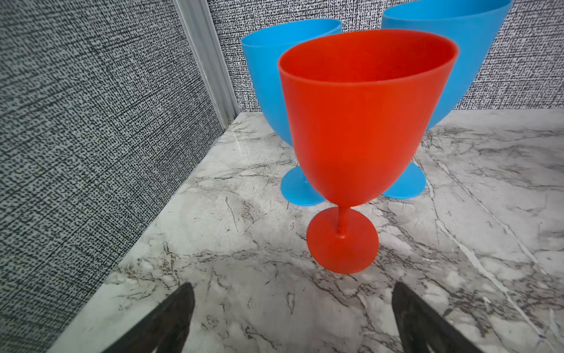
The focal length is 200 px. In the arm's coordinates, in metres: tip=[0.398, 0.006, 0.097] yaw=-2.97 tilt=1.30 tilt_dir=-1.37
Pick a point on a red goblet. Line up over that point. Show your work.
Red goblet: at (363, 63)
Spot straight below the gripper: (301, 338)
Offset right in the picture ≈ 0.056 m
Offset up in the picture ≈ 0.107 m
Picture right, in the arm's axes = (cos(yaw), sin(yaw)) = (cos(-2.97), sin(-2.97)) = (-0.985, -0.171)
Picture up, in the arm's axes = (-sin(yaw), cos(yaw)) = (0.171, -0.985)
Move = offset right × picture right + offset up × picture up = 0.056 × (-0.985, -0.171) + 0.107 × (0.171, -0.985) = (-0.037, -0.115) m
Goal = tip + move = (0.398, 0.006) + (-0.037, -0.115) = (0.361, -0.109) m
Distance to move = √((-0.037)² + (-0.115)²) = 0.121 m
Lined up already (within 0.02 m)? 0.121 ≥ 0.02, so no
